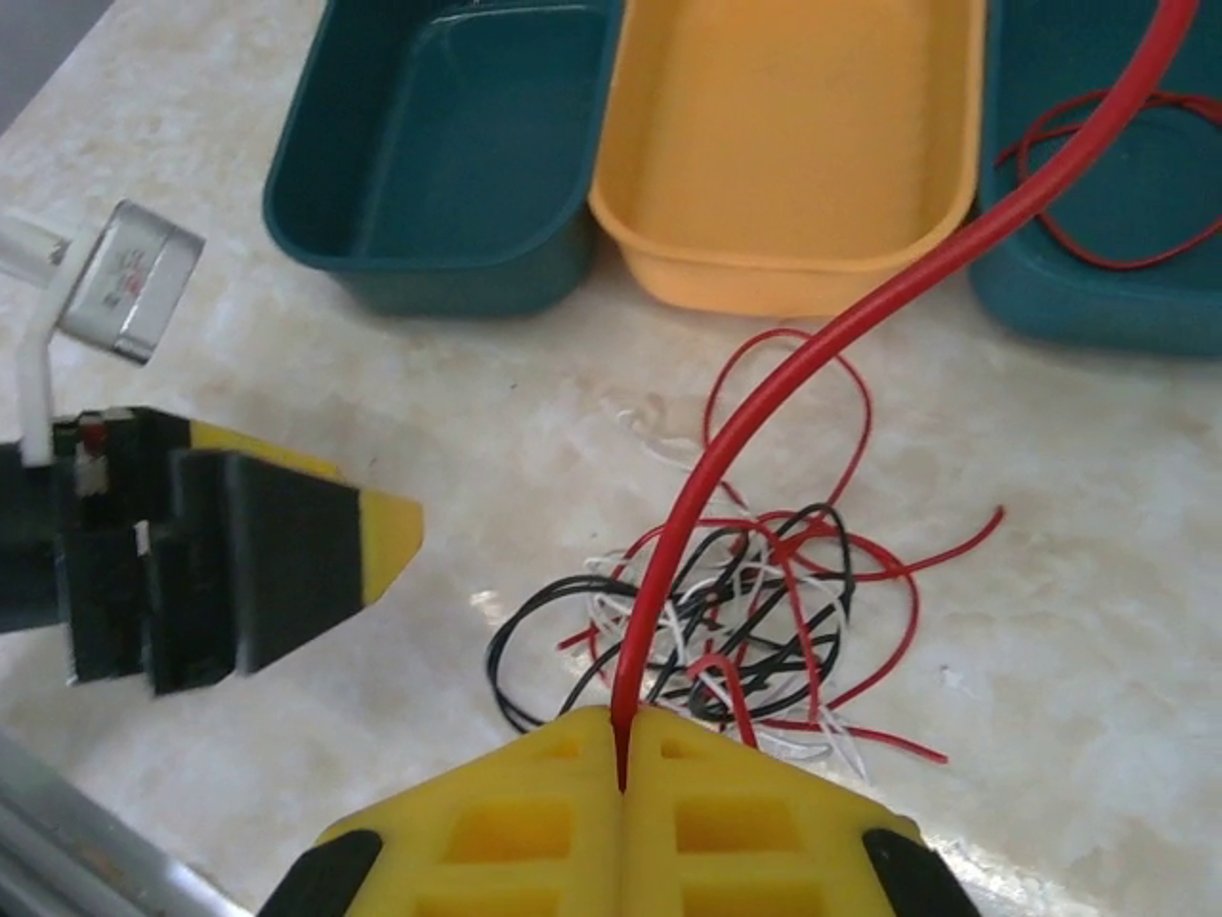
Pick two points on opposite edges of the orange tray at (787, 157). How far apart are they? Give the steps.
Actual size ≈ 15.9 cm
Edges: (600, 158), (976, 158)
Size in the image = 976 − 600 = 376 px
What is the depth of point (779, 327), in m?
0.37
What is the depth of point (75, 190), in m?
0.47
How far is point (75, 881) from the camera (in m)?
0.33
